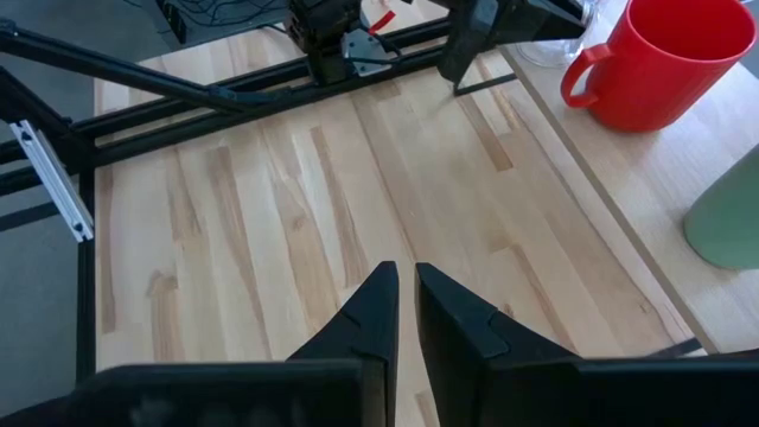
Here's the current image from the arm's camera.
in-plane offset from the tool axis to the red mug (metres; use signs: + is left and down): [-0.239, -0.077]
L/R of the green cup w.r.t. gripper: right
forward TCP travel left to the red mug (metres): 0.251
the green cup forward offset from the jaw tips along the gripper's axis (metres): 0.143
